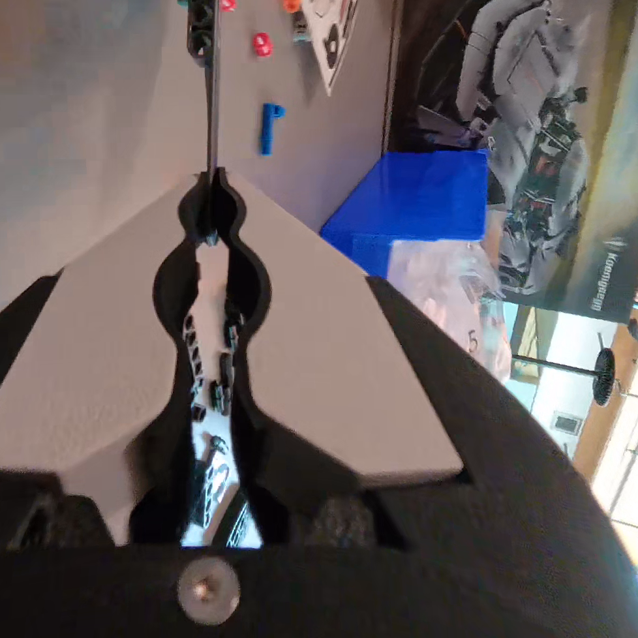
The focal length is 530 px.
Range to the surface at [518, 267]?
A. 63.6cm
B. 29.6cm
A. 63.6cm

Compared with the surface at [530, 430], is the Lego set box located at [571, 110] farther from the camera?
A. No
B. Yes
B. Yes

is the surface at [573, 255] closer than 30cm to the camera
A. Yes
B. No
B. No

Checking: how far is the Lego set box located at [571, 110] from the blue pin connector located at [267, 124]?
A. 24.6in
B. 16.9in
B. 16.9in

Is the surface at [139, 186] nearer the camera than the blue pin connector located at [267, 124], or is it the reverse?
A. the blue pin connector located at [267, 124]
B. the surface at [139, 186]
B. the surface at [139, 186]

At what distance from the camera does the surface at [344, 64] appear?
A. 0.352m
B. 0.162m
A. 0.352m

